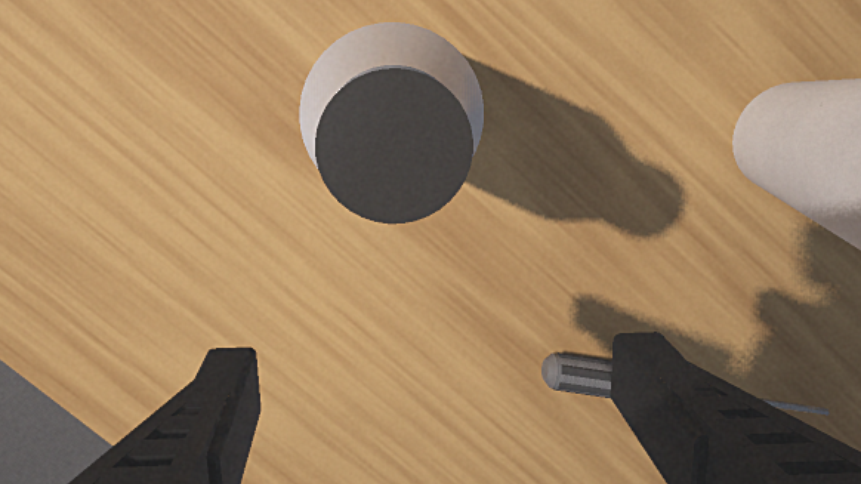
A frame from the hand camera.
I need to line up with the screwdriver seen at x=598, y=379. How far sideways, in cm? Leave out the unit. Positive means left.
-9.0

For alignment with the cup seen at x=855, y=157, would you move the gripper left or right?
right

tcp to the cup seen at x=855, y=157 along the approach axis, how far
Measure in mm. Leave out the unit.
76

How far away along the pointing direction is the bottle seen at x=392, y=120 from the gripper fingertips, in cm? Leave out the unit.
1.0

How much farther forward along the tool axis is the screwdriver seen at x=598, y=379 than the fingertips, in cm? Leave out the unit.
14.0

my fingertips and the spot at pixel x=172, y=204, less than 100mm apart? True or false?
false

